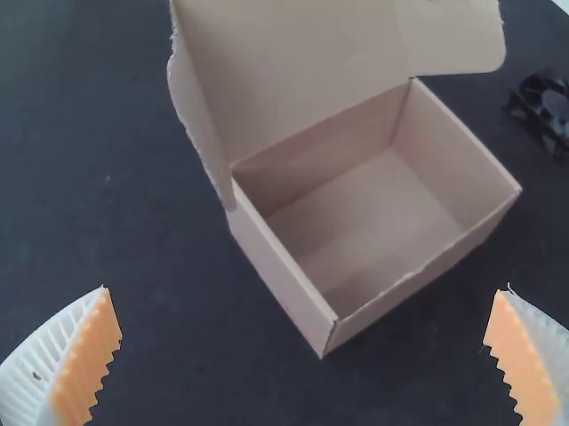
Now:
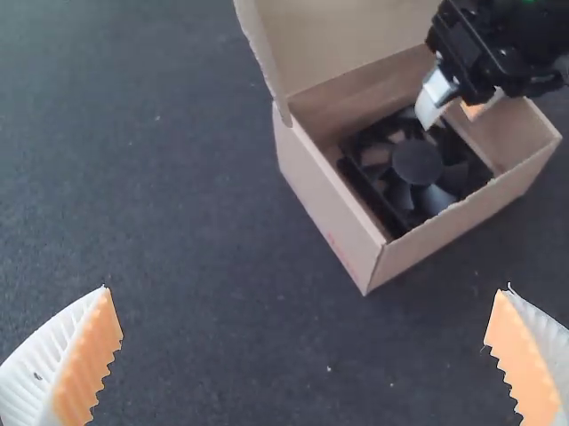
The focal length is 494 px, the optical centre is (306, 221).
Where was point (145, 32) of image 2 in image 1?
[93, 82]
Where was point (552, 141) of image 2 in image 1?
[512, 194]
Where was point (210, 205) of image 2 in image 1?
[163, 271]
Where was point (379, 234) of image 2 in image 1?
[331, 312]
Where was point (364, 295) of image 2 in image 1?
[320, 358]
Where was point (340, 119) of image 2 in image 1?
[290, 179]
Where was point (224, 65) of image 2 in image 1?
[172, 118]
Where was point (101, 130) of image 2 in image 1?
[53, 191]
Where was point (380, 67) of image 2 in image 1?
[331, 125]
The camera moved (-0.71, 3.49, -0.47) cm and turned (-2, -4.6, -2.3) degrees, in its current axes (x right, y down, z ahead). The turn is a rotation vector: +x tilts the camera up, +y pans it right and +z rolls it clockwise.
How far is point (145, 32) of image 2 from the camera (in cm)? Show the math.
Same point in image 1: (93, 82)
Lens distortion: too large to triangulate
Estimated depth ~ 48.1 cm
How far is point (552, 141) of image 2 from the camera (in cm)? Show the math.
Same point in image 1: (512, 194)
Lens distortion: too large to triangulate
Estimated depth ~ 31.3 cm
